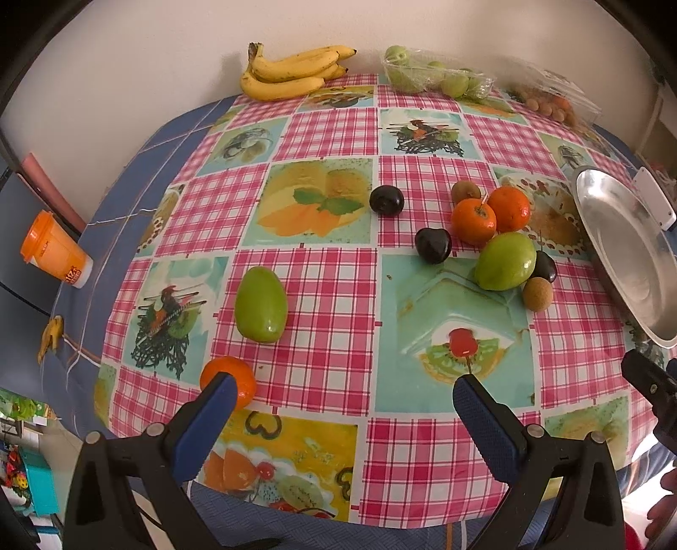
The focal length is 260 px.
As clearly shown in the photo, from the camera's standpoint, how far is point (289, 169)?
0.257m

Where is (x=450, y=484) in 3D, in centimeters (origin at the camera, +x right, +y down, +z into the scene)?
(6.7, 11.5, 12.0)

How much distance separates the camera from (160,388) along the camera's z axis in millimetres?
174

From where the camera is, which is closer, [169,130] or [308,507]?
[308,507]

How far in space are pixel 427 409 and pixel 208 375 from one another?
0.139 m

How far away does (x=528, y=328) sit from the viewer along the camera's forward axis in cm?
15.6

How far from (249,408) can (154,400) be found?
101 millimetres

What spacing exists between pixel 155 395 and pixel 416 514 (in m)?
0.221

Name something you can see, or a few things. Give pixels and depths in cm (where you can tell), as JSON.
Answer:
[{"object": "green mango", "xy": [260, 311], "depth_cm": 15.6}, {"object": "orange cup", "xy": [56, 250]}, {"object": "green apple", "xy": [506, 260], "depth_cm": 14.9}, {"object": "lone orange", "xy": [244, 378], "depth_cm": 14.9}]

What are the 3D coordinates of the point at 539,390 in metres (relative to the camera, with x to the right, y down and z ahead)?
(0.138, 0.065, 0.136)

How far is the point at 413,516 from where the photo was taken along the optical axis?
114mm

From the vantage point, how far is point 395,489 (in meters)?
0.125

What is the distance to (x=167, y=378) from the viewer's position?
6.95 inches

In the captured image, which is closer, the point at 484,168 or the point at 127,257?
the point at 484,168

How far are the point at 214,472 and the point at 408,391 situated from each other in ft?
0.494

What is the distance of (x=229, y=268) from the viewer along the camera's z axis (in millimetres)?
211

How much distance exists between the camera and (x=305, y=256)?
206 millimetres

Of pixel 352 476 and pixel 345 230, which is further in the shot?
pixel 345 230
